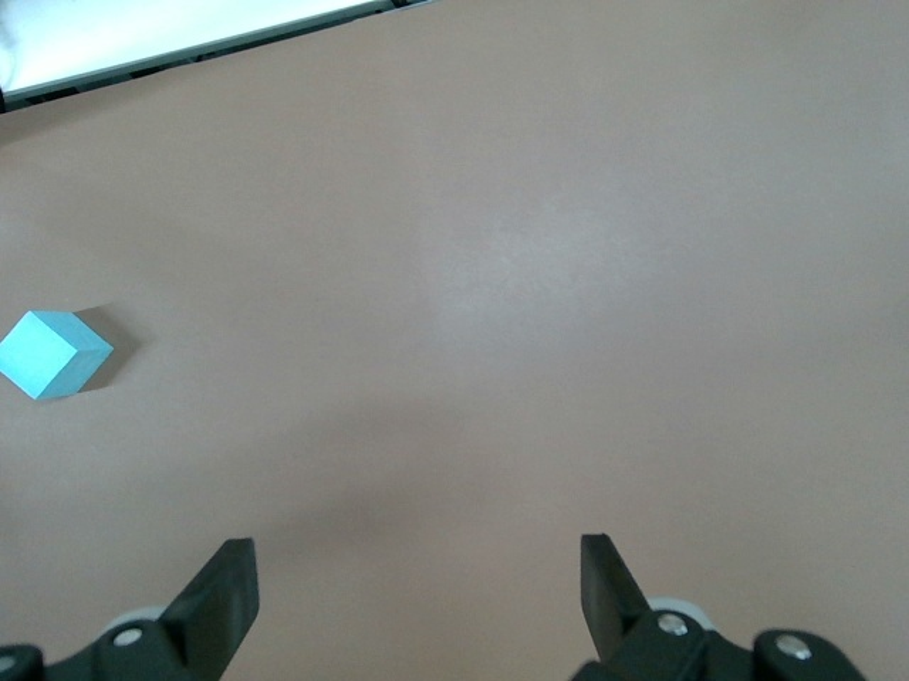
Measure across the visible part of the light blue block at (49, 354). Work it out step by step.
Physical size ≈ 8.3 cm
Opposite edges: (21, 388), (80, 319)
Size in the image = √((80 − 21)² + (388 − 319)²) = 91 px
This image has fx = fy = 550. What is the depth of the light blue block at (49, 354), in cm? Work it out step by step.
Distance = focal length × physical size / size in the image = 550 × 8.3 / 91 = 50.2 cm
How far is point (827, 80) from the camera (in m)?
0.578
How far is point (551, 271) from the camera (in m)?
0.580
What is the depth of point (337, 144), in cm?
57.0
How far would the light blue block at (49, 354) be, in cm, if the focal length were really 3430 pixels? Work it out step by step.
Distance = focal length × physical size / size in the image = 3430 × 8.3 / 91 = 312.8 cm
